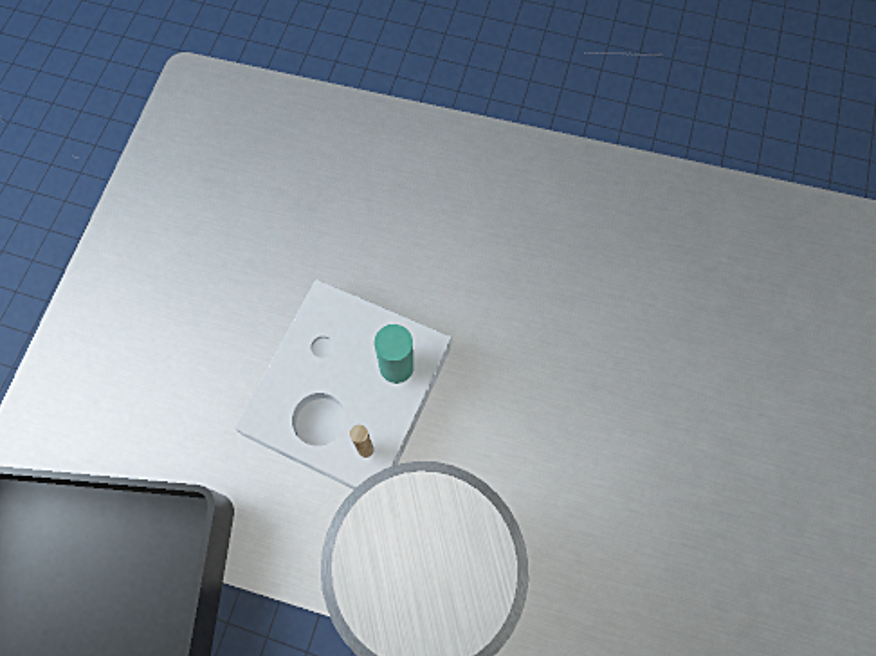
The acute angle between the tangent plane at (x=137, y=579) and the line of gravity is 90°.
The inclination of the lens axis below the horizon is 71°.
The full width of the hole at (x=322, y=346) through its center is 0.4 inches.
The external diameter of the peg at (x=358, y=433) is 0.3 inches.
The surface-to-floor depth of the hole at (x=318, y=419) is 0.5 inches.
